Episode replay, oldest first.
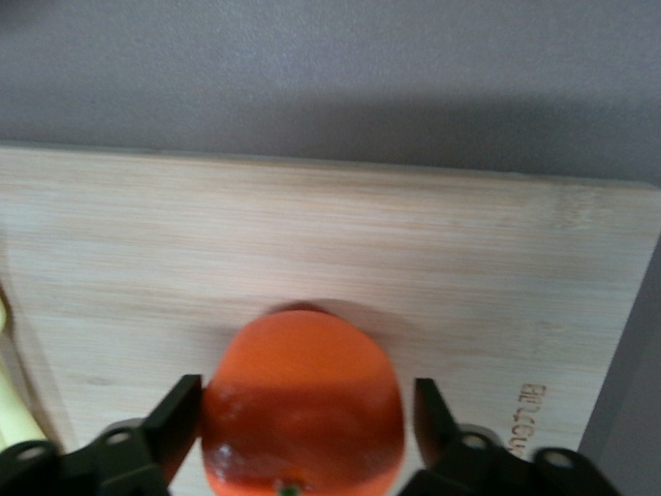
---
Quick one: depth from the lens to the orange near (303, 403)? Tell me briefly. The depth is 4.9 inches.
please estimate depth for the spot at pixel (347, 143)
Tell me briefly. 5.9 inches from the camera.
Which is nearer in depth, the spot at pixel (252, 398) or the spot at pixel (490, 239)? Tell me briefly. It's the spot at pixel (252, 398).
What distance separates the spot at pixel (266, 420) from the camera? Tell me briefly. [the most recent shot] 4.8 inches or so.
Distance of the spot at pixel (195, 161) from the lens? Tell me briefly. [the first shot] It's 5.7 inches away.
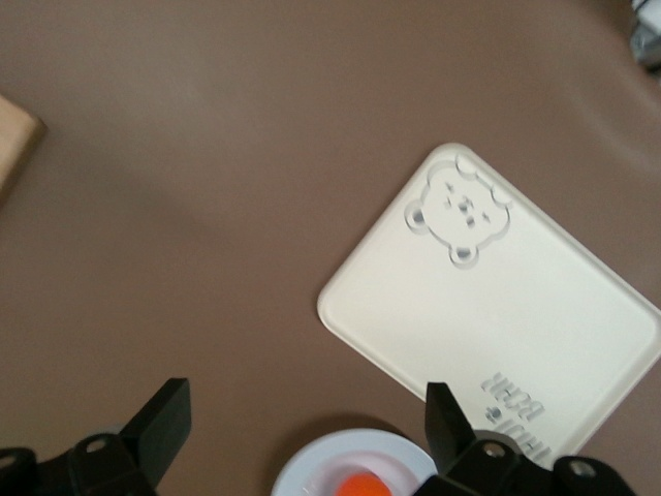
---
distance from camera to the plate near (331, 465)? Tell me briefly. Its depth is about 19.1 inches.
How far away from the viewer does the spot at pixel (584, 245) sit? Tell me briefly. I'd say 19.0 inches.
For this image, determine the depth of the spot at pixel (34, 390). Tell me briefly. About 19.1 inches.
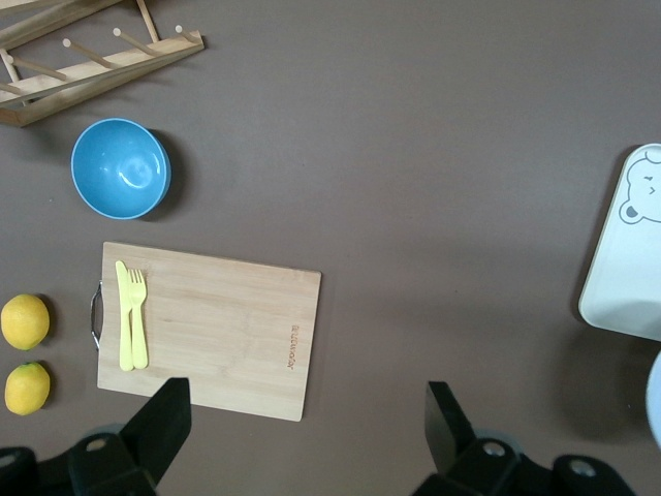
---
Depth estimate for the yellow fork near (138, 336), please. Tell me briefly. Estimated at 24.1 inches.
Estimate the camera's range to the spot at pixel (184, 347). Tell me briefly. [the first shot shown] Roughly 6.9 inches.
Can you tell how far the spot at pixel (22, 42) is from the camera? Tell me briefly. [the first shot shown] Roughly 5.8 inches.
